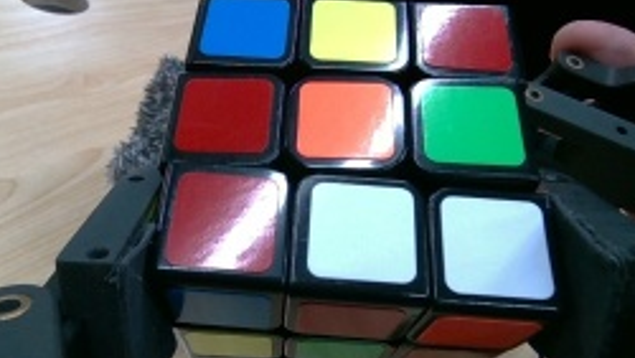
If I'm looking through this camera, how far away is the puzzle cube located at 354,143? 9.1cm
How far off is point 387,186 from whoever took this picture? 8.7cm
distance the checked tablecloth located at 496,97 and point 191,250 No checked tablecloth in this image
